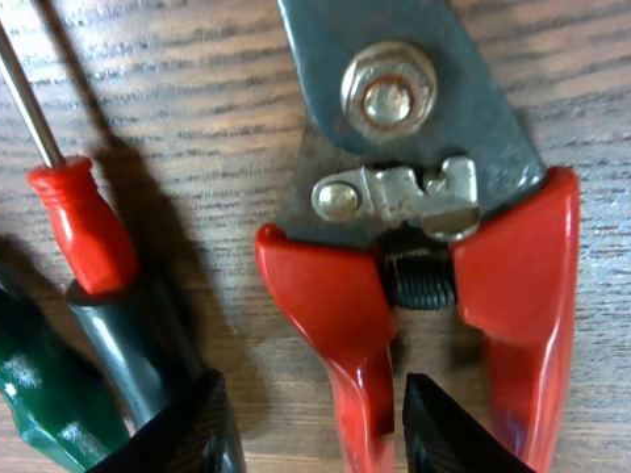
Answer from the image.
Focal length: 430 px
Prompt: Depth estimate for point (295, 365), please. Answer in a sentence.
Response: The distance from the camera to point (295, 365) is 105 mm.

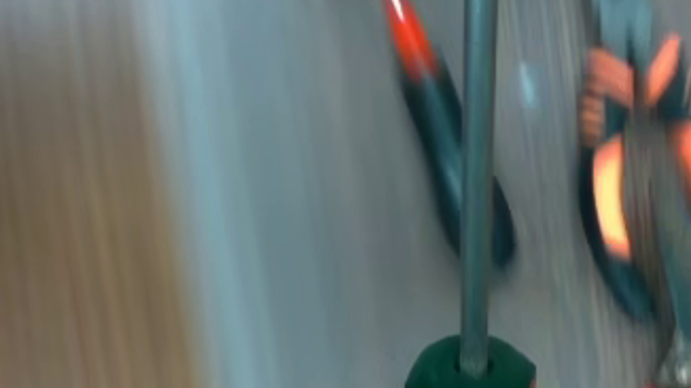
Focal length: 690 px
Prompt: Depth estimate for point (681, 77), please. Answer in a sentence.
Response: The distance from the camera to point (681, 77) is 218 mm.

